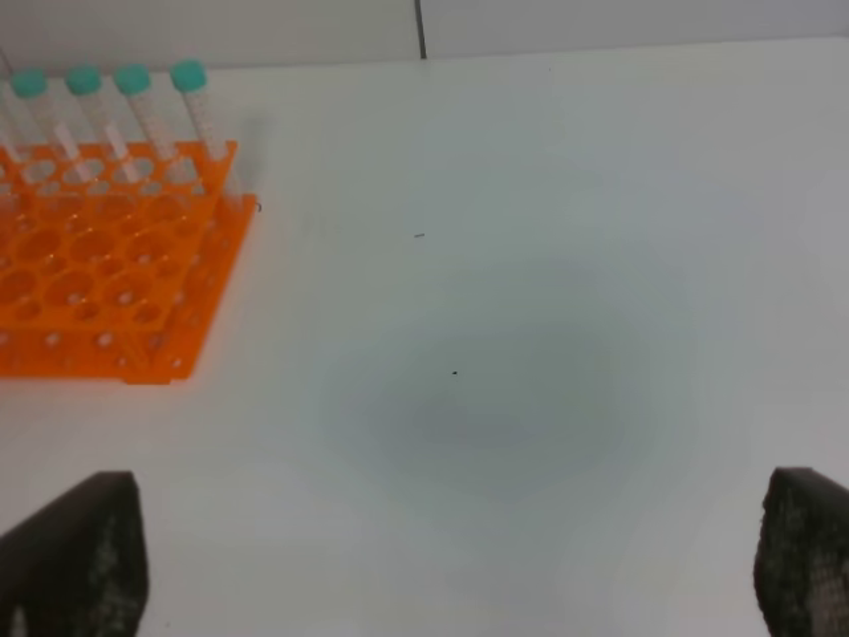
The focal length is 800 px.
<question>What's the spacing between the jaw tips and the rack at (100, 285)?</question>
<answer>399 millimetres</answer>
